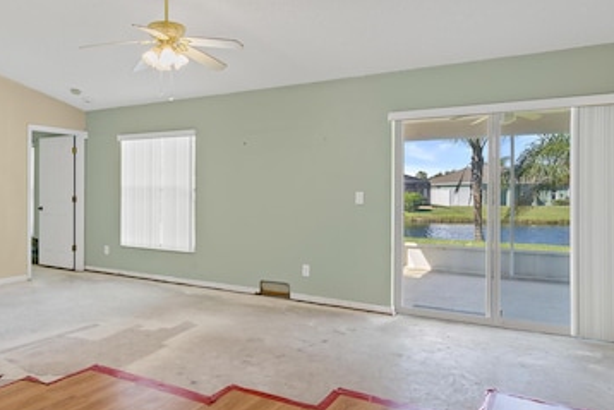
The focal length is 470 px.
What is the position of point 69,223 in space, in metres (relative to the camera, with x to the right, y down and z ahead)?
(-3.78, 0.30, 7.05)

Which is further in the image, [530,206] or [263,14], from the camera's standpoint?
[530,206]

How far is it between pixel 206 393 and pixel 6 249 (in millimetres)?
4585

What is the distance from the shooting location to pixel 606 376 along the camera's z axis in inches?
140

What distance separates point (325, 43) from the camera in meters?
4.43

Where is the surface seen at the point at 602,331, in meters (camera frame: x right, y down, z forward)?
(2.43, 1.06, 4.38)

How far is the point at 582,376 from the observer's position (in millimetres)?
3542

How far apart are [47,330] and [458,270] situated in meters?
4.05

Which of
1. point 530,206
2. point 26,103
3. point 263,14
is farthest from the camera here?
point 26,103

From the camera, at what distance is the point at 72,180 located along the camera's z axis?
23.0 ft

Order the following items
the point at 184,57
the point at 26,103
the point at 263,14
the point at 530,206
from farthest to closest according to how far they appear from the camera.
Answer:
the point at 26,103, the point at 530,206, the point at 263,14, the point at 184,57

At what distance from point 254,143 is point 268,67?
1.02 metres

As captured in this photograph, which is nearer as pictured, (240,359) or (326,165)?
(240,359)

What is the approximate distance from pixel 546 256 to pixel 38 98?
6469mm

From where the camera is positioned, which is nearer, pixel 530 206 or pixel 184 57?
pixel 184 57

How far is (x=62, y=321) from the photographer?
4236mm

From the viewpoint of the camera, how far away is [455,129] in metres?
4.89

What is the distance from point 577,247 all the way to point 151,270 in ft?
16.3

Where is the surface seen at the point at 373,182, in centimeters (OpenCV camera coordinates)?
(65, -24, 513)

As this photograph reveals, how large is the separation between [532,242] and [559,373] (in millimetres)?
1485

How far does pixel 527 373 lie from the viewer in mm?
3538

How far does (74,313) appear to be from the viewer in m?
4.55

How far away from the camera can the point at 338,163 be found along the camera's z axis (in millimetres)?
5292
